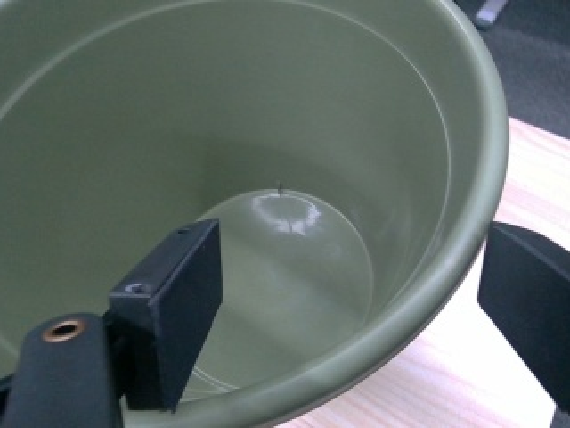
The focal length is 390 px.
**Which is farther out, pixel <129, 350> or pixel <419, 400>? Return JSON.**
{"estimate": "pixel <419, 400>"}

**how far apart pixel <474, 82> and the green bucket @ <203, 115>
In centimeters, please. Return JSON.**
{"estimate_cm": 15.3}

**Tell me the distance from the viewpoint to the green bucket @ <203, 115>. In centimeters, please. Return JSON.**
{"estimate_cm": 23.4}

